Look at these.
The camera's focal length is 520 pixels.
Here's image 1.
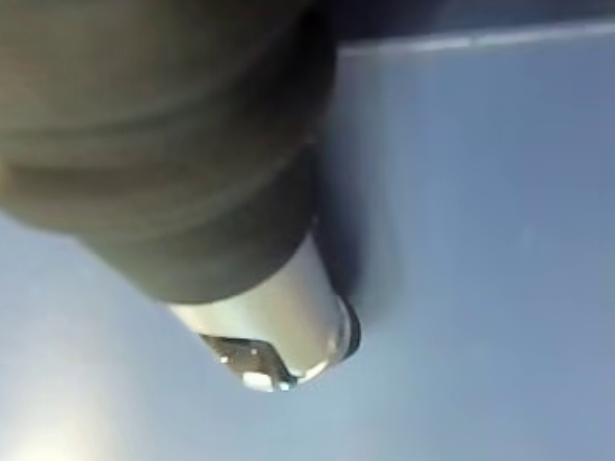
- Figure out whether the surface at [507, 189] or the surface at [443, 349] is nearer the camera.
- The surface at [507, 189] is the nearer one.
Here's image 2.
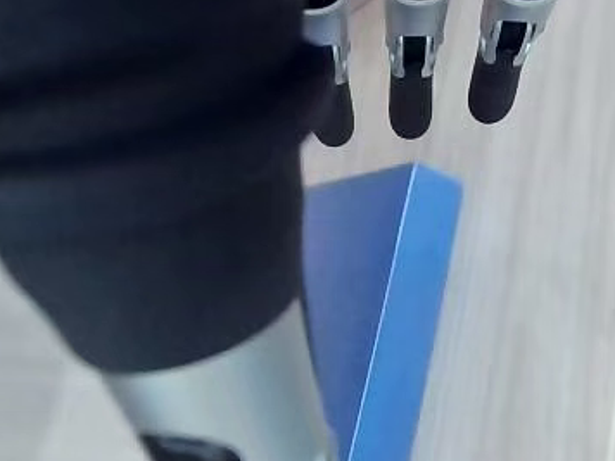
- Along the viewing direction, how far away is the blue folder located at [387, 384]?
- I'd say 9.3 inches.
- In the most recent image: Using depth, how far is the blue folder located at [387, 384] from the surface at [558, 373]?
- The distance is about 3.2 inches.
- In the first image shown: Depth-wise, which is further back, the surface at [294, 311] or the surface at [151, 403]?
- The surface at [151, 403] is the more distant one.
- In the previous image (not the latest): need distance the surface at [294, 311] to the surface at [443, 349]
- ~1.5 inches
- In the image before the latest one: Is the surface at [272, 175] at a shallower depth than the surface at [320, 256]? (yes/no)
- Yes.
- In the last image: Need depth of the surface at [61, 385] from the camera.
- 16.4 inches from the camera.
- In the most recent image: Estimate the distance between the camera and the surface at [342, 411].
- Around 9.6 inches.
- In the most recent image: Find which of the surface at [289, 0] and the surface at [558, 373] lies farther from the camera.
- I'd go with the surface at [558, 373].
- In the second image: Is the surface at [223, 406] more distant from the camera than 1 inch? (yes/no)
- Yes.
